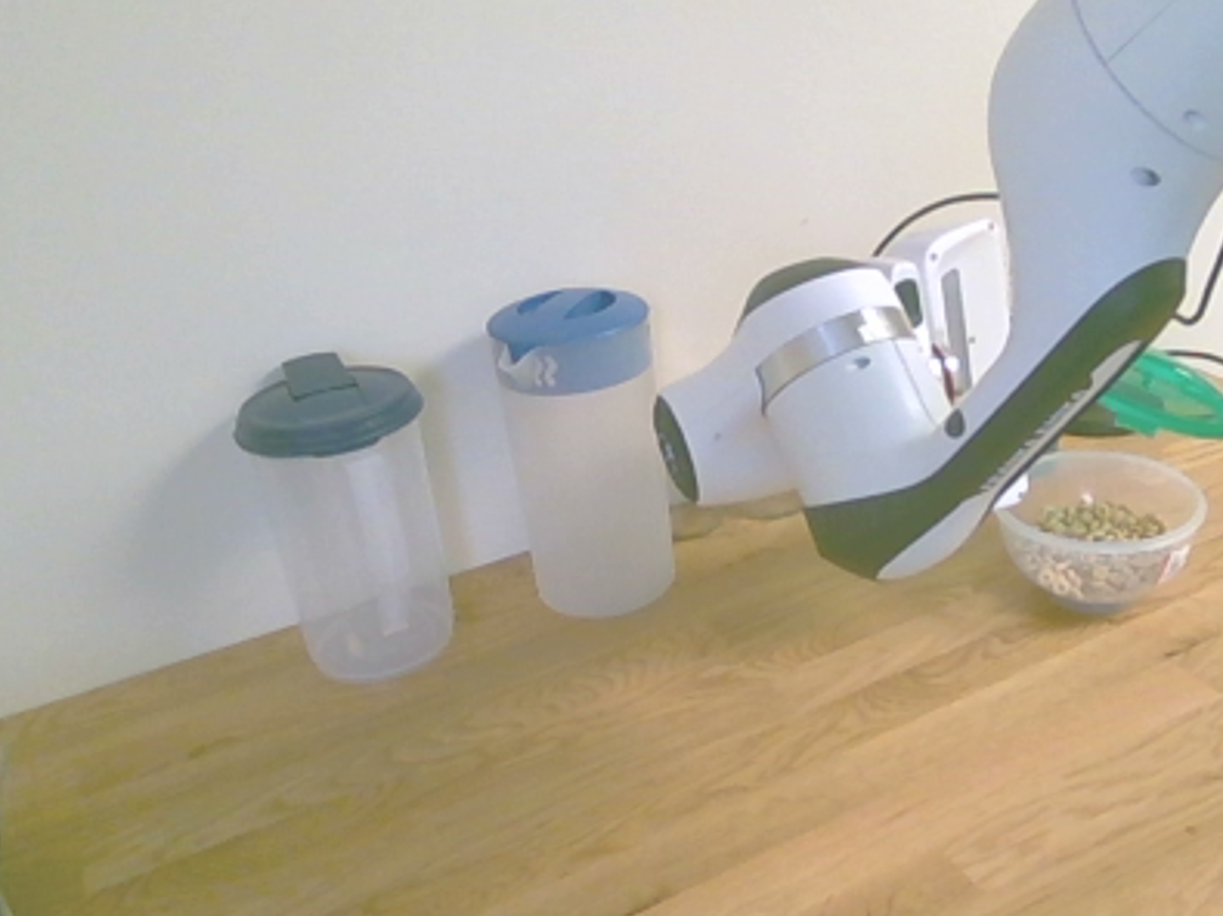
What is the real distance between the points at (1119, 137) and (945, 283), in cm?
32.8
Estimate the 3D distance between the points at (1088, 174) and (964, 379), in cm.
33.6
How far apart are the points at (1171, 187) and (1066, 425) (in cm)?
14.3
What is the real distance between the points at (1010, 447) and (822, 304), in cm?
13.8
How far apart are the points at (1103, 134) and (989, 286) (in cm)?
34.1
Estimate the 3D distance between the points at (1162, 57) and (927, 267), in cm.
33.4
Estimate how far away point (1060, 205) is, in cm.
50.4
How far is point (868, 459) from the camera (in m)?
0.632
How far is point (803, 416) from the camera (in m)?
0.652
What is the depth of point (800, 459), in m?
0.660
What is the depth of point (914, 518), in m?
0.618
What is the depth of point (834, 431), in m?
0.641
